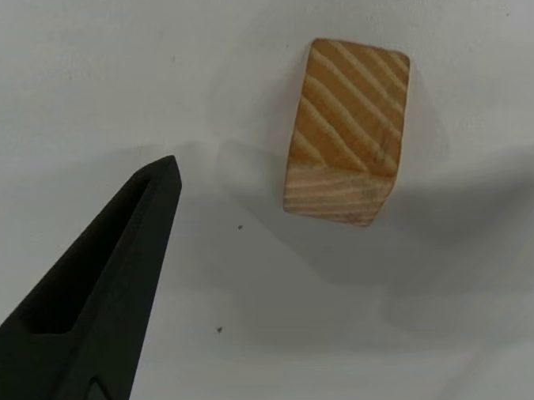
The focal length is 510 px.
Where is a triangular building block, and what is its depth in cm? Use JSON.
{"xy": [345, 132], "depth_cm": 11.9}
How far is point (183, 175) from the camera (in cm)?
14.0
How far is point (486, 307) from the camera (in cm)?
15.7
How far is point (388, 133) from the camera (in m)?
0.121
